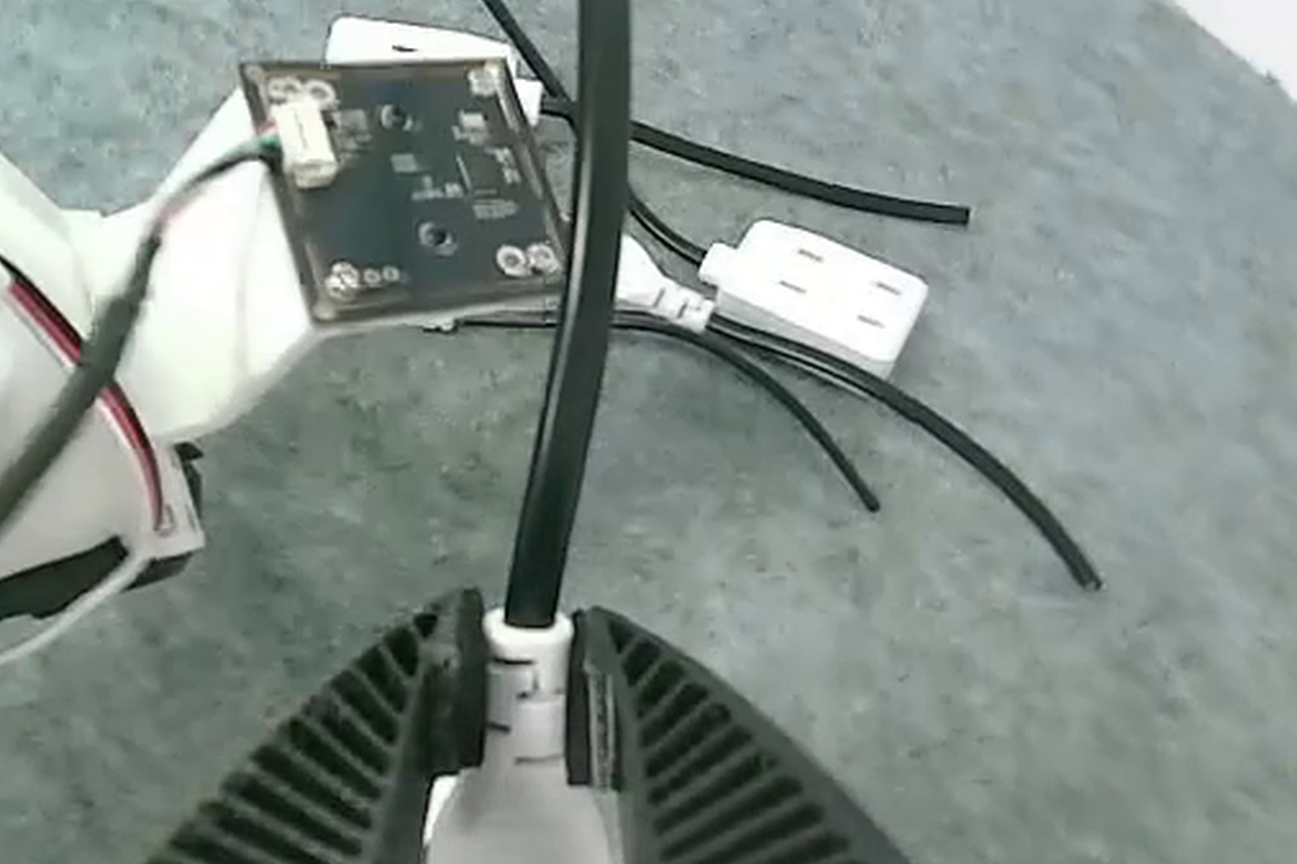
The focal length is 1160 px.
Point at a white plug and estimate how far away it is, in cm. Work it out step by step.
Location: (795, 283)
Opposite edges: (708, 252), (911, 329)
Size in the image = sqrt((911 - 708)^2 + (329 - 252)^2) = 217 px
Actual size ≈ 6.2 cm
Depth = focal length * actual size / size in the image = 1160 * 6.2 / 217 = 33.1 cm
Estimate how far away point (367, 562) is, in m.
0.283
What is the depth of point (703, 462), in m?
0.310
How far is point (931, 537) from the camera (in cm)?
31.1
